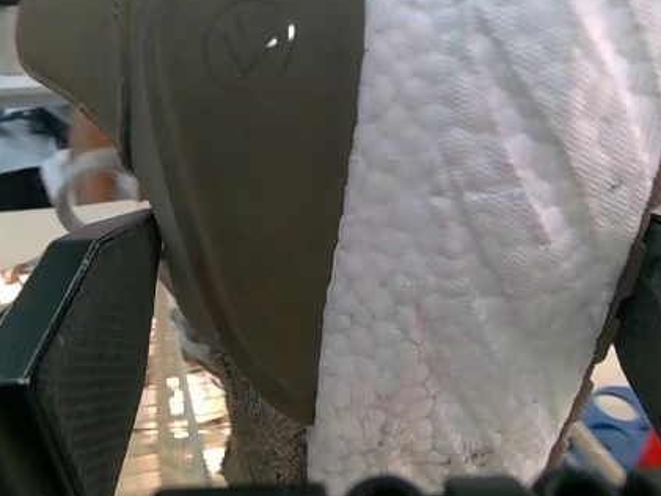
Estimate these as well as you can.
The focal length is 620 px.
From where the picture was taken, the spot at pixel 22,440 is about 2.5 in away.
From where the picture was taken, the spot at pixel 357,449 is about 3.2 in away.
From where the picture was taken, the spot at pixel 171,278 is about 3.8 in away.
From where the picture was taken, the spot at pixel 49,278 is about 2.9 in away.
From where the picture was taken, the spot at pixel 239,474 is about 4.1 in away.
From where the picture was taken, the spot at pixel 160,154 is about 3.4 in away.
